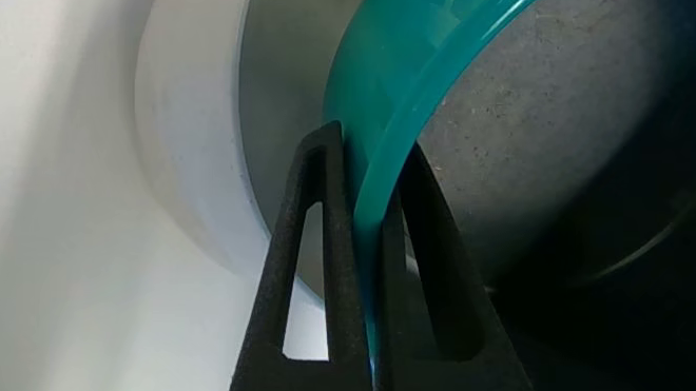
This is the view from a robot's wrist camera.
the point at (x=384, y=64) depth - 4 inches
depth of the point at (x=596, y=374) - 5 inches
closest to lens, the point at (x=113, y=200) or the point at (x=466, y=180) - the point at (x=466, y=180)
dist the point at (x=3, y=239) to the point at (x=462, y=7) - 6 inches
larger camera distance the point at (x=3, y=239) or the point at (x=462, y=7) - the point at (x=3, y=239)
